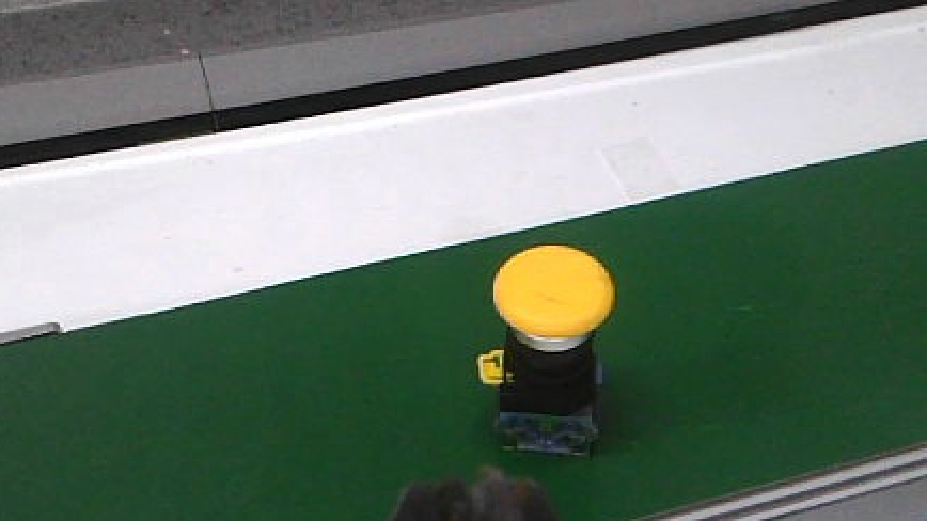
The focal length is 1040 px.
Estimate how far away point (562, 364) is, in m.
0.342
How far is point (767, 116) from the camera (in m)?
0.612
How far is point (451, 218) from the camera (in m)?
0.558
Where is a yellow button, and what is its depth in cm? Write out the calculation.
Location: (554, 293)
Opposite edges: (494, 291), (614, 291)
Size in pixels = 614 - 494 = 120 px
Actual size ≈ 3.8 cm
Depth = focal length · actual size / size in pixels = 1040 · 3.8 / 120 = 32.9 cm
